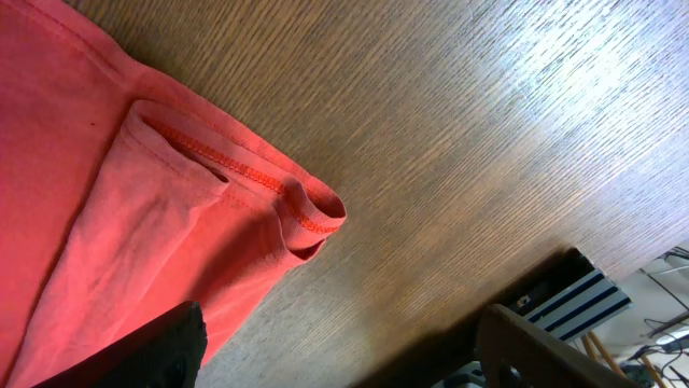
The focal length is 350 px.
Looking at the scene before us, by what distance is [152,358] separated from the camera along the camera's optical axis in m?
0.069

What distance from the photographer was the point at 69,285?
0.212 m

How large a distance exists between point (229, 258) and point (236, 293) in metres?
0.021

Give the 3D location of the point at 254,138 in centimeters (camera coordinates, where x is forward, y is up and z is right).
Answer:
(17.6, 2.7, -4.4)

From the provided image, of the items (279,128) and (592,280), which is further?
(592,280)

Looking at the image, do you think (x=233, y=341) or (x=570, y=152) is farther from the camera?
(x=233, y=341)

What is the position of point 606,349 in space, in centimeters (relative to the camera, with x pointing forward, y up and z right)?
(171.8, -77.9, 131.8)

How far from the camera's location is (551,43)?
162 millimetres

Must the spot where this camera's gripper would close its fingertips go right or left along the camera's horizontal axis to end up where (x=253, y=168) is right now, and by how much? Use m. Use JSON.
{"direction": "left", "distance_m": 0.046}

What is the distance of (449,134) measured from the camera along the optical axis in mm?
183

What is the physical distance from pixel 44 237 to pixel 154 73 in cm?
12.5

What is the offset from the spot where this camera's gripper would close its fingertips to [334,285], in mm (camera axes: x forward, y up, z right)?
(142, -28, -5)

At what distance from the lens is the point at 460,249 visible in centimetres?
22.8

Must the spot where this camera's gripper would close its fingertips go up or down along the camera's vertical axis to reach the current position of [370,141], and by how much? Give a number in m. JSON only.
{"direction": "up", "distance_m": 0.061}

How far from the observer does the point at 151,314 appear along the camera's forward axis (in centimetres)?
22.6

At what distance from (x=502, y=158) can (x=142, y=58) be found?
0.610ft

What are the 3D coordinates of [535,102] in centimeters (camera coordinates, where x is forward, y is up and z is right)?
(17.7, 4.6, 9.9)

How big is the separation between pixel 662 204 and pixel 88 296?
370 millimetres

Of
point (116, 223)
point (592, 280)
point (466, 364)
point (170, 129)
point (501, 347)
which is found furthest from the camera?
point (466, 364)

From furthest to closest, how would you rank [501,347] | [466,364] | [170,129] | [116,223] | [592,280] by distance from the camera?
[466,364], [592,280], [116,223], [170,129], [501,347]

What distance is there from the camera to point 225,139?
17.4 centimetres

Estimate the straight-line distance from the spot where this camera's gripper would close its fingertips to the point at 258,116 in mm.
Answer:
112

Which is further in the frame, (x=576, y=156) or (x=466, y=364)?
(x=466, y=364)

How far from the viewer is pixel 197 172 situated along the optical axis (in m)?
0.173

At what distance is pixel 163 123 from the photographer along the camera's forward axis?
16.5cm

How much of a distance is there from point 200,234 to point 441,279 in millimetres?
161

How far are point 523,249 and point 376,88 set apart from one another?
0.500ft
